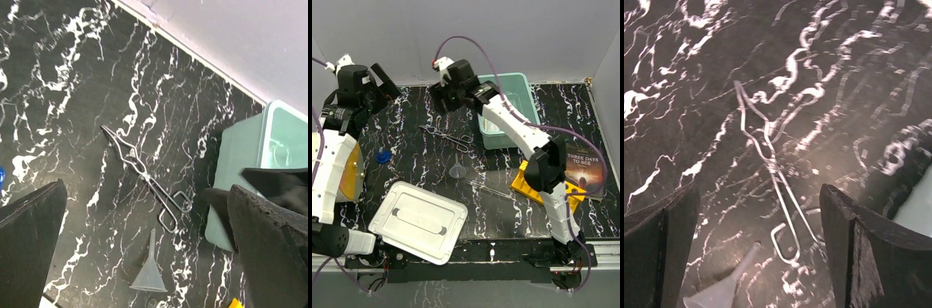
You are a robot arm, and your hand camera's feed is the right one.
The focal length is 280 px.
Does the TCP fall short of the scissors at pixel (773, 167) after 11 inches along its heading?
nope

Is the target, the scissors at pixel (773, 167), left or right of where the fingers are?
right

